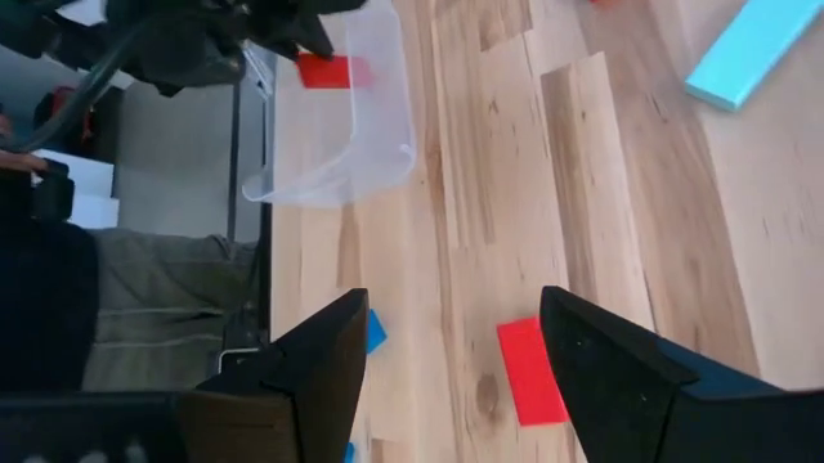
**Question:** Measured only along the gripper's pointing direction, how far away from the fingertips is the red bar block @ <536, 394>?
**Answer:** Around 97 mm forward.

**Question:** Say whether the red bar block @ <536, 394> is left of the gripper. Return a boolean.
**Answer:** False

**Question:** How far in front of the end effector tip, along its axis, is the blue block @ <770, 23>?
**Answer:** I'd say 142 mm.

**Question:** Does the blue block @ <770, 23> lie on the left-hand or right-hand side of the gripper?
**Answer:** Right.

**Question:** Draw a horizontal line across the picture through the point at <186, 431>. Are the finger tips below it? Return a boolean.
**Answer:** False.

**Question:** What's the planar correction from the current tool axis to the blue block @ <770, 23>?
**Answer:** You'd move 169 mm right and 82 mm up.

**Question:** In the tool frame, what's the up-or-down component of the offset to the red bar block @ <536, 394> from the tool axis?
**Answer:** Should be 117 mm down.

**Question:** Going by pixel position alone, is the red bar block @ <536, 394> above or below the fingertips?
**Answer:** The red bar block @ <536, 394> appears below the fingertips in the image.

